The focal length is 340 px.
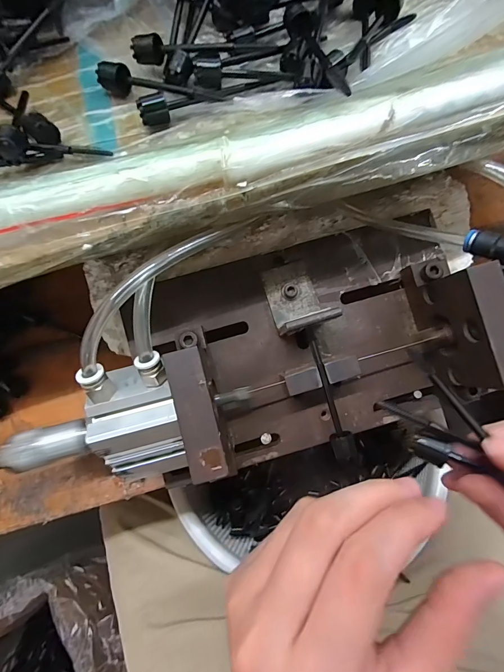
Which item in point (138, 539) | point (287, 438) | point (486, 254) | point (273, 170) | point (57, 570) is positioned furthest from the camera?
point (57, 570)

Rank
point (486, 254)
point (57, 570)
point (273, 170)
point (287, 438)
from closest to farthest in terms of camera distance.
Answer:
point (273, 170) < point (486, 254) < point (287, 438) < point (57, 570)

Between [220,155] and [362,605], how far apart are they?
0.187 metres

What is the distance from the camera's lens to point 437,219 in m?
0.288

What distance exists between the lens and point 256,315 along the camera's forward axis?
0.840 feet

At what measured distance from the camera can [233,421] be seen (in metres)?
0.250

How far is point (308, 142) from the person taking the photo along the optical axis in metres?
0.173

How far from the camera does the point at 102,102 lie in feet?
0.690

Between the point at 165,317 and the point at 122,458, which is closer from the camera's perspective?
the point at 122,458

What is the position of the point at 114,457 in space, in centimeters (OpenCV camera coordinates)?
(-8.0, 7.1, 20.0)

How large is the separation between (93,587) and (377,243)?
0.587 m

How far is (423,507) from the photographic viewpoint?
4.98 inches

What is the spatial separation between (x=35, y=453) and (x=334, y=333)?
0.697 ft

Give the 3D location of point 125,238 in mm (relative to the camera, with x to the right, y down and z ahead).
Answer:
(-66, -51, 179)

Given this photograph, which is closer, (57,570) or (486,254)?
(486,254)

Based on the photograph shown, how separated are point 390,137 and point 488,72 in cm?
6.2

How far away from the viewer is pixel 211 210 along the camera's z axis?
180 mm

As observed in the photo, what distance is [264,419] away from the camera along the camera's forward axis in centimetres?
25.1

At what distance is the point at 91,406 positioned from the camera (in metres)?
0.191

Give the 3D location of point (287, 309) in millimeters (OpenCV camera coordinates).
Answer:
(26, -19, 251)

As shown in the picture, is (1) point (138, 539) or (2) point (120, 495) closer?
(2) point (120, 495)

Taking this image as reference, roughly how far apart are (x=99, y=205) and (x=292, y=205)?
10.2 centimetres

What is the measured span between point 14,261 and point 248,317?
146 mm
